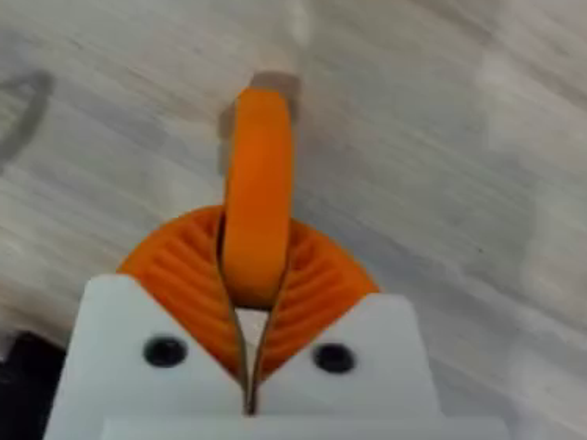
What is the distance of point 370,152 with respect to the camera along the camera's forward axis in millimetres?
261

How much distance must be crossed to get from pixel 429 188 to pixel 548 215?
0.055 metres

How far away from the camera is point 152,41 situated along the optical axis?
23.8 centimetres

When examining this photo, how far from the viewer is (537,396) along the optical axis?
33.4 centimetres

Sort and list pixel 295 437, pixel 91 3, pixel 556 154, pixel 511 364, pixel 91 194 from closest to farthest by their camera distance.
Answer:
pixel 295 437, pixel 91 3, pixel 556 154, pixel 91 194, pixel 511 364

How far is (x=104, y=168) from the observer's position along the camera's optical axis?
273 millimetres

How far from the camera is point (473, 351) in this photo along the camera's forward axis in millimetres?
320

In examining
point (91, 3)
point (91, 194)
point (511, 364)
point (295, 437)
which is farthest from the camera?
point (511, 364)

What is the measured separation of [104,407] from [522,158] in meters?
0.208

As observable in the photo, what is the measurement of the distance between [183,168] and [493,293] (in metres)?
0.166

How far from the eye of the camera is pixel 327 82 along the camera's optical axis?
245 mm

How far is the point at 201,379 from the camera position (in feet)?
0.421

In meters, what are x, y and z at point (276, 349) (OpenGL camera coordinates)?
(-0.005, -0.035, -0.154)

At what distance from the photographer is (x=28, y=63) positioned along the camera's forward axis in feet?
0.803

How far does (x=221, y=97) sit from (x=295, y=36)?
0.137 feet

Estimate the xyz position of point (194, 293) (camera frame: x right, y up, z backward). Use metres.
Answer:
(-0.028, -0.021, -0.162)

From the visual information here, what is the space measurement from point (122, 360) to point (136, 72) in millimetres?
154

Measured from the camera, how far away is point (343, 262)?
0.183 m

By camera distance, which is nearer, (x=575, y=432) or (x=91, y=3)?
(x=91, y=3)

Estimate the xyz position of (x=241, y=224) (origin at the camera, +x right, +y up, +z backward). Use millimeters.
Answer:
(-17, -1, -180)

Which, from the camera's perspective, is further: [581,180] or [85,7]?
[581,180]

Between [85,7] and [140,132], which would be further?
[140,132]

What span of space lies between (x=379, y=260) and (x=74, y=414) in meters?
0.198
